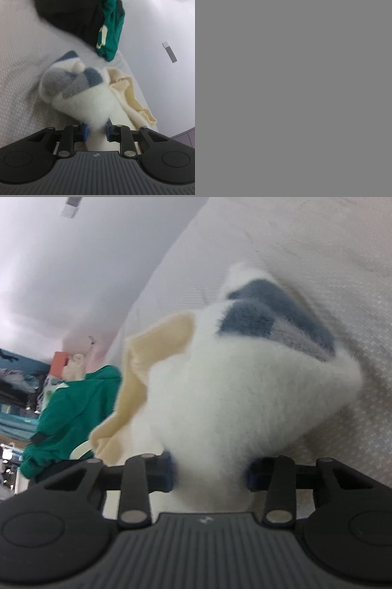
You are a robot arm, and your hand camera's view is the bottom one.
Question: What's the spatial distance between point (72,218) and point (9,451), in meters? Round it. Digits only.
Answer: 1.41

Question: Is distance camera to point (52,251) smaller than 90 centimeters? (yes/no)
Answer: No

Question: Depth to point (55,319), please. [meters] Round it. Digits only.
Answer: 1.54

